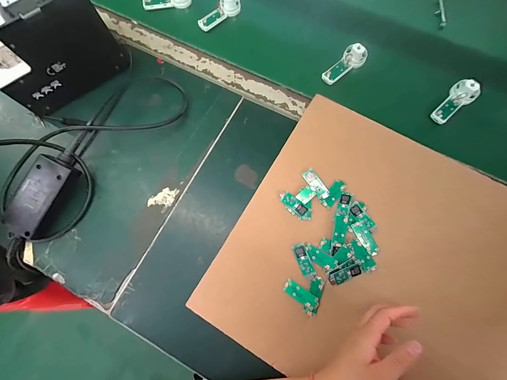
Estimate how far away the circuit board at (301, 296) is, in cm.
36.1
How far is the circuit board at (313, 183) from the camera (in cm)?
40.2
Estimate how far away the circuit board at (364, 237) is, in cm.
38.1
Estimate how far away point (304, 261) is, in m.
0.37
